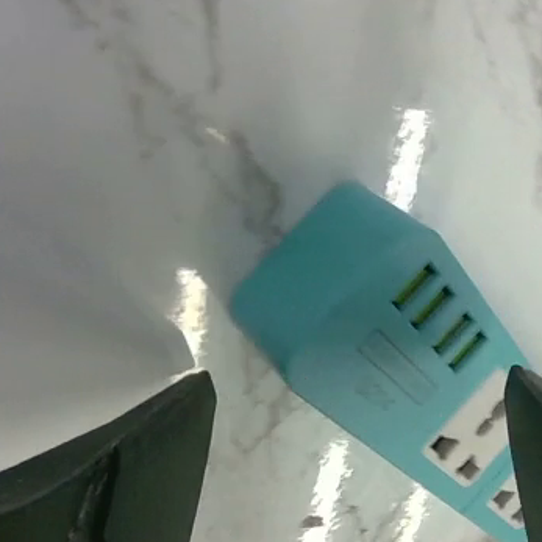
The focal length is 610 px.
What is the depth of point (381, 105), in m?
0.151
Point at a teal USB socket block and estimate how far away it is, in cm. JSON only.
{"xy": [363, 308], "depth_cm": 13.7}
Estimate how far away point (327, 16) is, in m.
0.134
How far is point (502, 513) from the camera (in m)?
0.215
